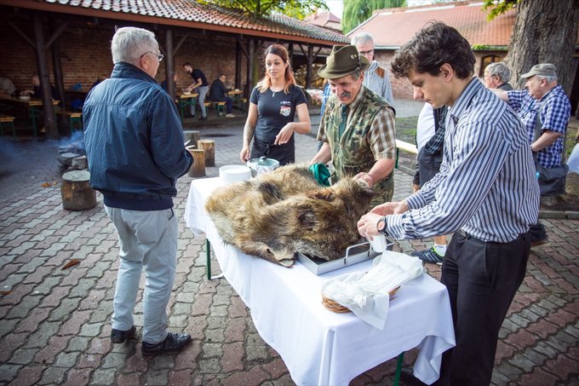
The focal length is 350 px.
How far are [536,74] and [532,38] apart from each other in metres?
2.23

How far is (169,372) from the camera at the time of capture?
241cm

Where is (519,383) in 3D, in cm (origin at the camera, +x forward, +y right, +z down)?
(244, 160, 132)

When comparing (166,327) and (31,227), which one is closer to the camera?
(166,327)

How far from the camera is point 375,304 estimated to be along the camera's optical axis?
1.40 m

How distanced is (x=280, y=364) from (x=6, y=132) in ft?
37.3

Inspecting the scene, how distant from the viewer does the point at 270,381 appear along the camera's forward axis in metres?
2.37

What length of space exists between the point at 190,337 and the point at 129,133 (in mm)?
1604

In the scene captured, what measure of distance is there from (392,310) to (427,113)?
2.84 meters

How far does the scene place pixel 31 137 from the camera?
32.0 feet

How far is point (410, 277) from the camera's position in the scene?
5.35 feet

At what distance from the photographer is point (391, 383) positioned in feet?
7.87

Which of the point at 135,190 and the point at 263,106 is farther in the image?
the point at 263,106

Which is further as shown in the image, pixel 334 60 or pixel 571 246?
pixel 571 246

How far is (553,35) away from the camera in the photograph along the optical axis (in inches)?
224

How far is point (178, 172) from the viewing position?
87.0 inches

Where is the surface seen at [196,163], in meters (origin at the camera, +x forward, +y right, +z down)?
(6.80, -1.80, -0.58)

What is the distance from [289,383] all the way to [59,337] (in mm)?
1814

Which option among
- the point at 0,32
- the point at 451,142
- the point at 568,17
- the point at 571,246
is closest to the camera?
the point at 451,142

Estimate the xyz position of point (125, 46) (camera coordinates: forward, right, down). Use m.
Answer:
(2.07, -0.96, -0.86)

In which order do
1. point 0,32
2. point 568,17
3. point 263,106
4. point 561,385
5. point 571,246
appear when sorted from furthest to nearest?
1. point 0,32
2. point 568,17
3. point 571,246
4. point 263,106
5. point 561,385

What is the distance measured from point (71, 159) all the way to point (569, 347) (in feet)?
25.1

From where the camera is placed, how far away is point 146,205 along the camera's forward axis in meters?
2.19
